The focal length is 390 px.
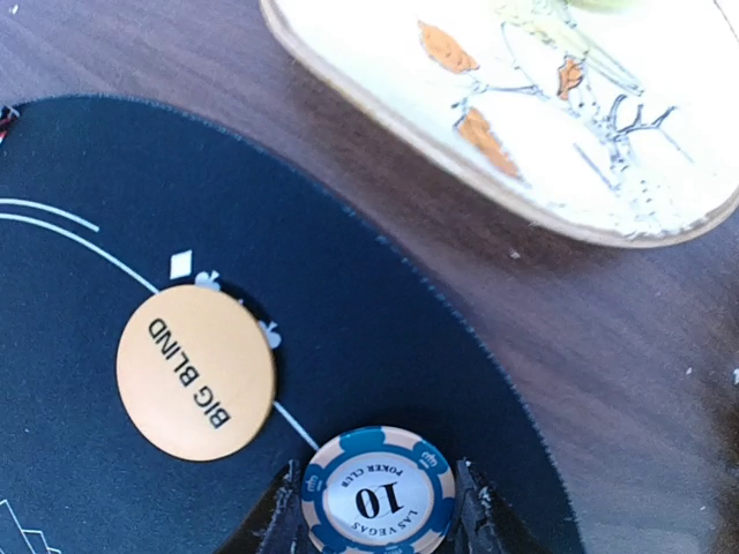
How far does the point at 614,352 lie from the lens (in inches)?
4.16

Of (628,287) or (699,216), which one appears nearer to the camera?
(699,216)

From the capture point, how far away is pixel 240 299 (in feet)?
0.337

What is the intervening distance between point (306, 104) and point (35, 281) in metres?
0.113

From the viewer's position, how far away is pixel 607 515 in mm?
97

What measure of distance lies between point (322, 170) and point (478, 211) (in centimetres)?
4.7

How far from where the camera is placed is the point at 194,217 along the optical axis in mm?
106

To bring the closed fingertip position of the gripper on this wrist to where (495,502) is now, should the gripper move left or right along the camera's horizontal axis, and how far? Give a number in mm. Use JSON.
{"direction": "right", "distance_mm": 23}

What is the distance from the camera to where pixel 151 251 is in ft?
0.341

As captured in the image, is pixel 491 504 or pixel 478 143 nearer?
pixel 491 504

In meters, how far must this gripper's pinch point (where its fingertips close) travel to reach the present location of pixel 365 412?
0.020

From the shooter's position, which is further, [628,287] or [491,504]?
[628,287]

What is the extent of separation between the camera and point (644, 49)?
0.369 feet

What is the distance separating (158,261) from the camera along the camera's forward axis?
4.08 inches

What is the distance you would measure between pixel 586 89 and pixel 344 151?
8.4cm

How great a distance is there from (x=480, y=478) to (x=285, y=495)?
0.145 ft

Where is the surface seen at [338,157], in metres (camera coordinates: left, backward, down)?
(0.011, -0.113, -0.034)

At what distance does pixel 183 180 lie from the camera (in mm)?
108

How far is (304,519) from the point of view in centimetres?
7.0

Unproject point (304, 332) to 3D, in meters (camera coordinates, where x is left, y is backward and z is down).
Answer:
(0.019, -0.102, 0.016)

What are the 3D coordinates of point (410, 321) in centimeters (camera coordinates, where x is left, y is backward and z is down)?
(-0.9, -10.3, 1.3)

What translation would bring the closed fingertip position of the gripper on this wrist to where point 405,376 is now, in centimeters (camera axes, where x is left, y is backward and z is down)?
(-0.6, -0.8, -2.7)

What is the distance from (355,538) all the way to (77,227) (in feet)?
0.410

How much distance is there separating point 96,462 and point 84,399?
0.021 m

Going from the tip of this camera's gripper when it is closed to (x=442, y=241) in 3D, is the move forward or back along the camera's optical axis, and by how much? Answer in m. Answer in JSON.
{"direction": "forward", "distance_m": 0.017}
